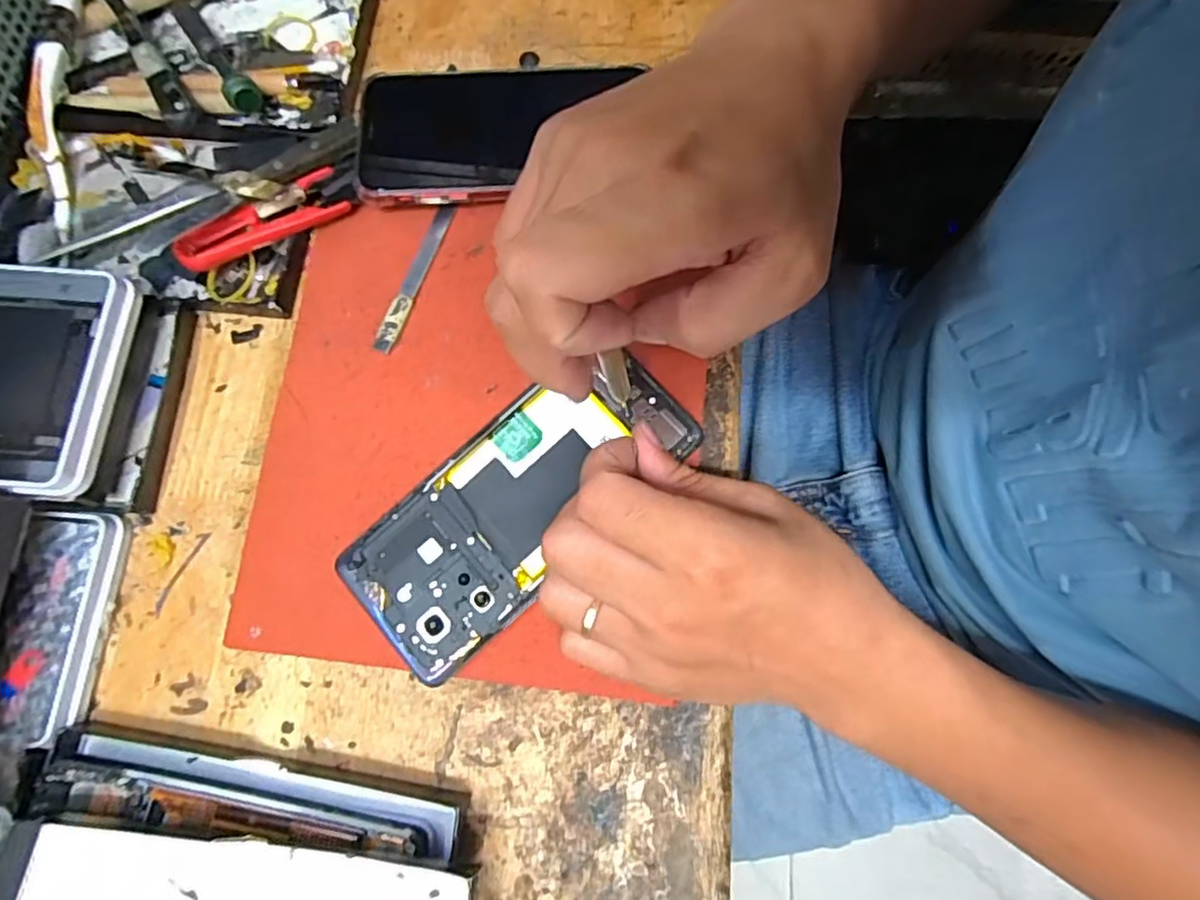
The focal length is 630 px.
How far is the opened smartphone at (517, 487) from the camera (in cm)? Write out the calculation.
Edges: (381, 632), (659, 383)
True span across the line of sight ≈ 16.6 cm
Apparent span = √((659 − 381)² + (632 − 383)²) = 373 px
Depth = focal length × true span ÷ apparent span = 630 × 16.6 ÷ 373 = 28.0 cm
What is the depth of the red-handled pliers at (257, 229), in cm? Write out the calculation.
Edges: (174, 260), (353, 182)
True span across the line of sight ≈ 9.6 cm
Apparent span = √((353 − 174)² + (260 − 182)²) = 195 px
Depth = focal length × true span ÷ apparent span = 630 × 9.6 ÷ 195 = 31.0 cm
